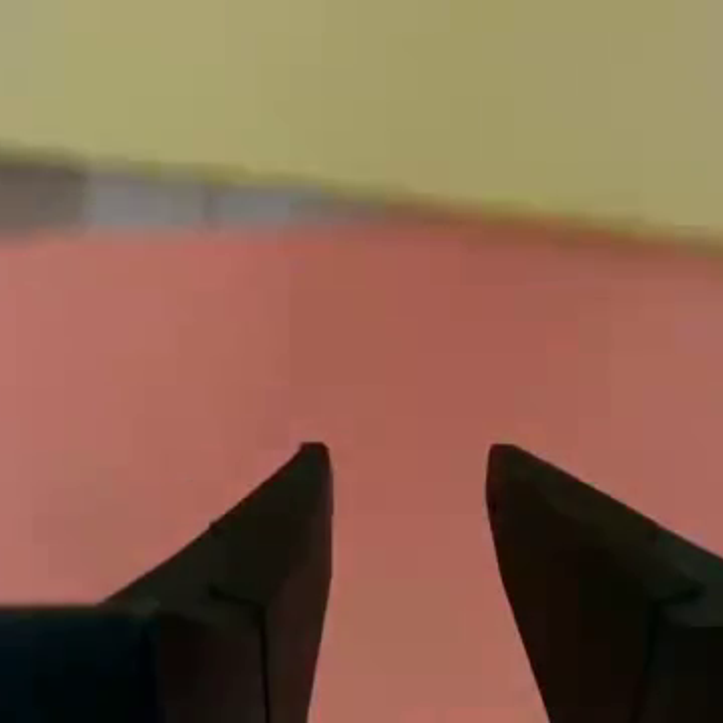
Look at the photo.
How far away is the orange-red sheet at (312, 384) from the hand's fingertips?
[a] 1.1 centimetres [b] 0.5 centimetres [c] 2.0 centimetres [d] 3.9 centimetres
d
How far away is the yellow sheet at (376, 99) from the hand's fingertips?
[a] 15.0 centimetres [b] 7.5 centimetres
b
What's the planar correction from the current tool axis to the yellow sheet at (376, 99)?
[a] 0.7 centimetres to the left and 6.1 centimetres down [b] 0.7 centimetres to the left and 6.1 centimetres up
b
